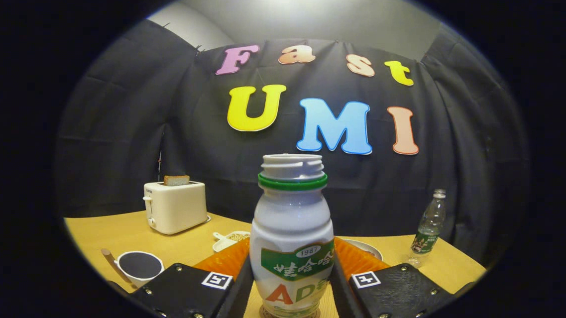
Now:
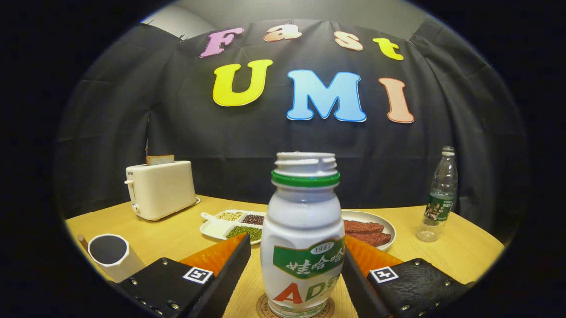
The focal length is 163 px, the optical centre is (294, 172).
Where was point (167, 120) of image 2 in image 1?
[182, 136]
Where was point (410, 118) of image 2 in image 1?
[415, 149]
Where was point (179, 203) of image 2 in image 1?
[193, 220]
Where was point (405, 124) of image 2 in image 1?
[409, 156]
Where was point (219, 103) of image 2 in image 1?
[234, 127]
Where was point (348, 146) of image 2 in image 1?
[352, 177]
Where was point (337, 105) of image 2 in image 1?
[345, 137]
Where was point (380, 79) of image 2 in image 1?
[389, 109]
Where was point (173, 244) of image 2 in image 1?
[188, 257]
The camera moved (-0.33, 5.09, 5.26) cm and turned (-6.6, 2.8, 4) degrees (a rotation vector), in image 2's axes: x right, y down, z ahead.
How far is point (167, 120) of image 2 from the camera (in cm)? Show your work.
In image 1: (182, 136)
Lens distortion: too large to triangulate
Depth ≈ 68.8 cm
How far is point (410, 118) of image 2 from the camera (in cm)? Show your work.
In image 1: (415, 149)
Lens distortion: too large to triangulate
Depth ≈ 60.5 cm
